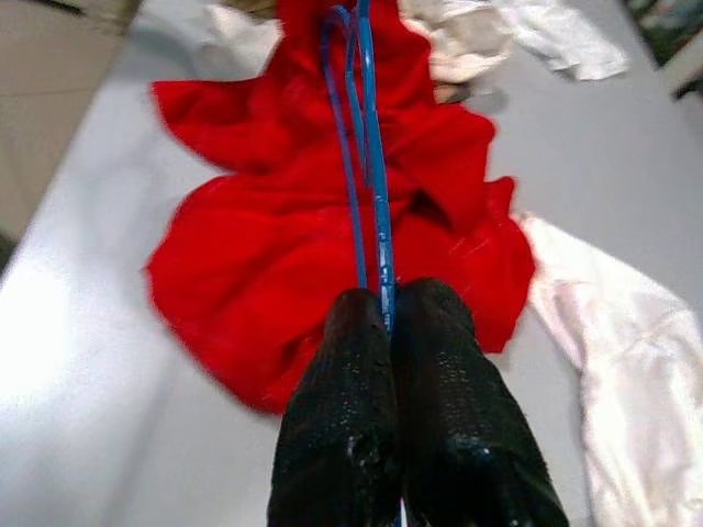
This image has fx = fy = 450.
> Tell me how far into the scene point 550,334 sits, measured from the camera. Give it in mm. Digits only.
340
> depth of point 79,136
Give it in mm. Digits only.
294
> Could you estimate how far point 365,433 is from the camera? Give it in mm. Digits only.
56
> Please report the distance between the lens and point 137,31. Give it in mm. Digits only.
361
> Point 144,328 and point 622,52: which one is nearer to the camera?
point 144,328
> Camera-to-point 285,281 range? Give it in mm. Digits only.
245
